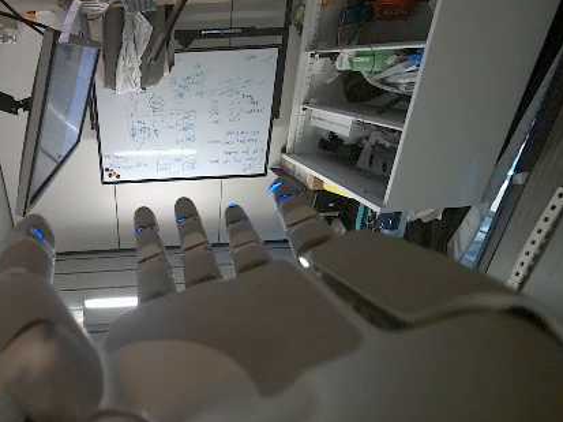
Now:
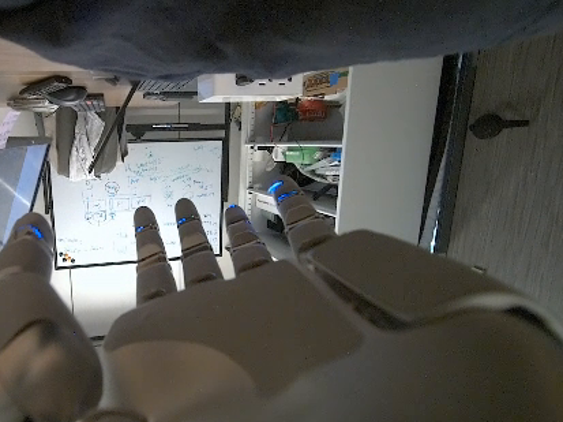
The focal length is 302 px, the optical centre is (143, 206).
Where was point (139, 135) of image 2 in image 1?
[187, 44]
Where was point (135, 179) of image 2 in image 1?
[180, 93]
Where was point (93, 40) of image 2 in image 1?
out of view
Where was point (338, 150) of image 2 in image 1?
[419, 53]
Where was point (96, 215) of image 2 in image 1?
[139, 131]
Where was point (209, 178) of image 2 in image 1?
[260, 91]
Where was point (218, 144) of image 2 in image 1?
[274, 52]
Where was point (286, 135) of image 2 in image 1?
[356, 39]
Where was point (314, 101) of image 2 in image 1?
out of view
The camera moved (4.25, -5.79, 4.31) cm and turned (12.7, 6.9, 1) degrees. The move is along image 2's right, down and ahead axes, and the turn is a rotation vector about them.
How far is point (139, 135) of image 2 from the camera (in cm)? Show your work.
In image 1: (187, 44)
Lens distortion: small, but non-square pixels can throw off triangulation
Depth by eye ≈ 194.0 cm
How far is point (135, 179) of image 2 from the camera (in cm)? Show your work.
In image 1: (180, 93)
Lens distortion: small, but non-square pixels can throw off triangulation
Depth by eye ≈ 202.3 cm
